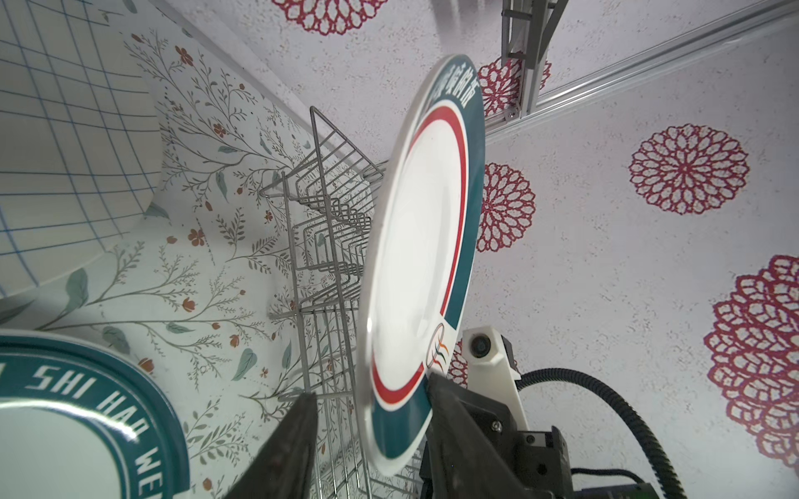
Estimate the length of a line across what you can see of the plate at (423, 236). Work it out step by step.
Physical size ≈ 15.2 cm
Edges: (380, 471), (456, 55)
Size in the image = √((456 − 380)² + (471 − 55)²) = 423 px
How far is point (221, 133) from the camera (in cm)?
33.0
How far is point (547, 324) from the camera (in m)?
0.606
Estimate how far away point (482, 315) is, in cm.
66.3
